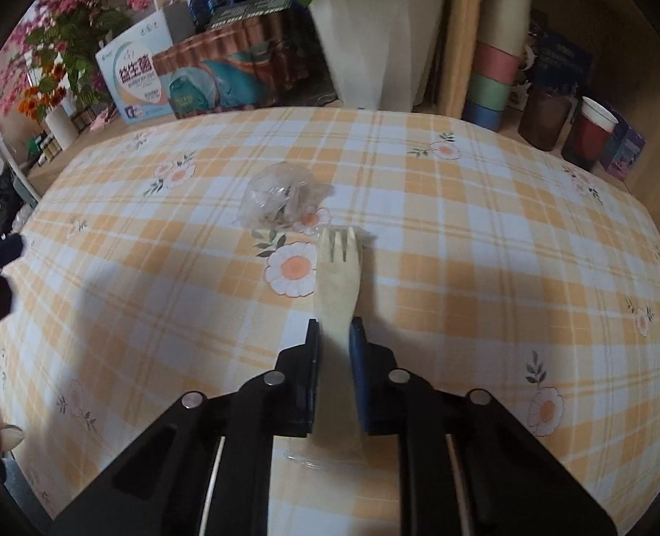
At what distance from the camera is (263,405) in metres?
0.066

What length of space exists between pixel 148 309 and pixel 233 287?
67 millimetres

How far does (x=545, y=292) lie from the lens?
0.135 m

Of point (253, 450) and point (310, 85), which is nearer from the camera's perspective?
point (253, 450)

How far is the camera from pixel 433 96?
0.290m

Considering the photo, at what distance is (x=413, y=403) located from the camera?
0.066 m

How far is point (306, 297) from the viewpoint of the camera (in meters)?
0.147

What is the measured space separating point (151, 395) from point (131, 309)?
0.066m

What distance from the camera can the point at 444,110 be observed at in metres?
0.251

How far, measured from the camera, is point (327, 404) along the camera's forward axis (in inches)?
4.31

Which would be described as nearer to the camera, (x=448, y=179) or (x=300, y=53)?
(x=448, y=179)

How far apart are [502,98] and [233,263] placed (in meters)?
0.352

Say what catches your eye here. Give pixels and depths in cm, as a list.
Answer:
- fork [337, 279]: 14.1 cm

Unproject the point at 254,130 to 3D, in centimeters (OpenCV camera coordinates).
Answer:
(-8.3, -14.9, 25.3)

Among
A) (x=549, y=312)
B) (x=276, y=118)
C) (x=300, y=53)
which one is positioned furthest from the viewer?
(x=300, y=53)

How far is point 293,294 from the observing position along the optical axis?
148 millimetres

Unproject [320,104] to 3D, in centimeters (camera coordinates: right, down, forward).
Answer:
(-1.5, -23.6, 33.0)

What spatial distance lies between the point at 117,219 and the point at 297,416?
264 mm
